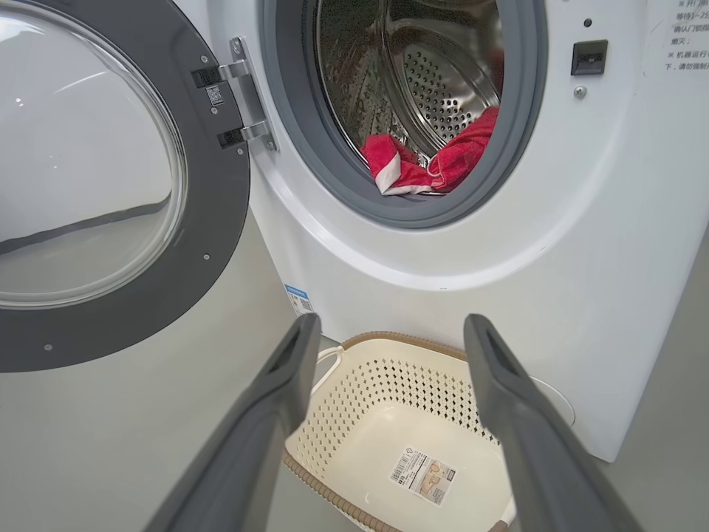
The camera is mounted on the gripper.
The basket at (388, 341) appears at a camera distance of 0.542 m.
The straight-line distance between the basket at (388, 341) and the steel drum at (439, 80) is 0.538 m.
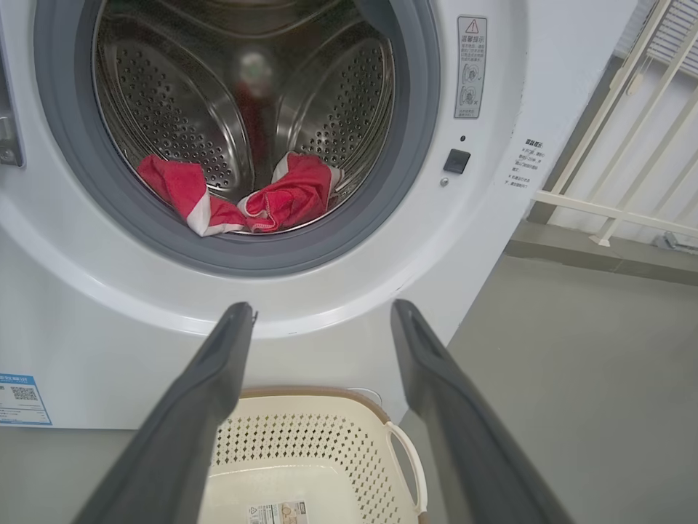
The surface at (294, 261) appears at a camera distance of 0.401 m.
The straight-line distance between the surface at (621, 139) and the surface at (84, 340) is 1.788 m.
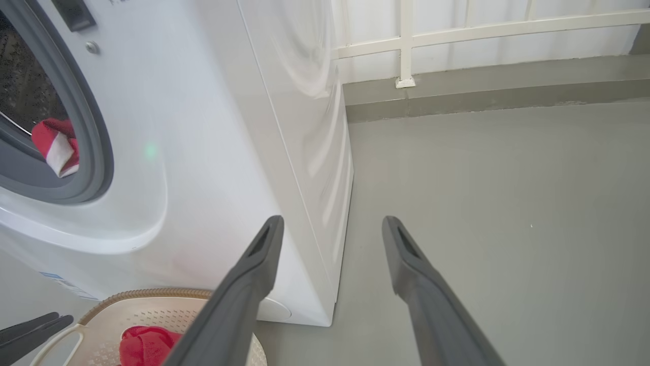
The surface at (338, 166) appears at a camera distance of 0.508 m.
The straight-line distance between the surface at (356, 189) and the surface at (181, 215) is 0.514 m.
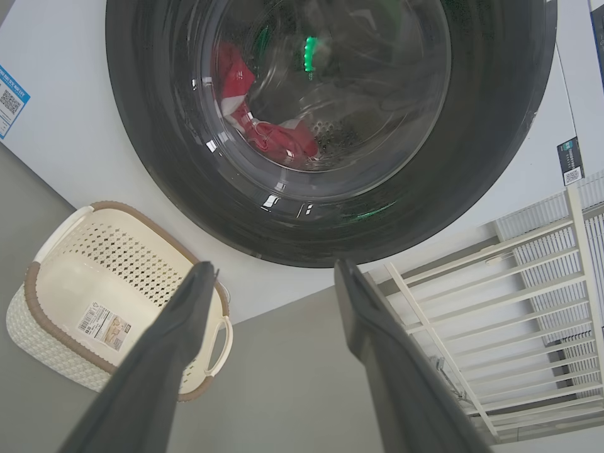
The basket at (28, 284) appears at a camera distance of 0.299 m.
The straight-line distance between the basket at (28, 284) and the surface at (318, 24) is 0.481 m.
